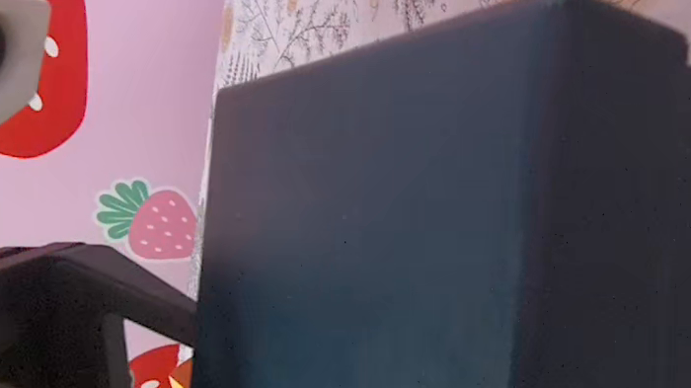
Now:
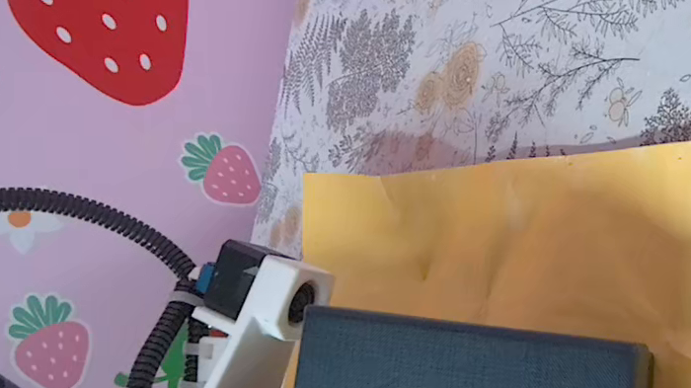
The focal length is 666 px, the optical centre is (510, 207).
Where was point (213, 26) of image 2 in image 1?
[124, 42]
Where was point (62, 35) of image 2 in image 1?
out of view
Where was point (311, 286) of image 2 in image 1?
moved
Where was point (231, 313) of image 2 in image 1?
moved
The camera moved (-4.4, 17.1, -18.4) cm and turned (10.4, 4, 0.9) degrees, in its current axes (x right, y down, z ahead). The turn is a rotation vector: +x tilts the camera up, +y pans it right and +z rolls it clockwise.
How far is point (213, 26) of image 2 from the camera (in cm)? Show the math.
In image 1: (124, 42)
Lens distortion: small, but non-square pixels can throw off triangulation
Depth by eye: about 76.4 cm
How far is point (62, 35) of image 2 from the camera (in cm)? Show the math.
In image 1: out of view, so can't triangulate
Depth by eye: about 67.5 cm
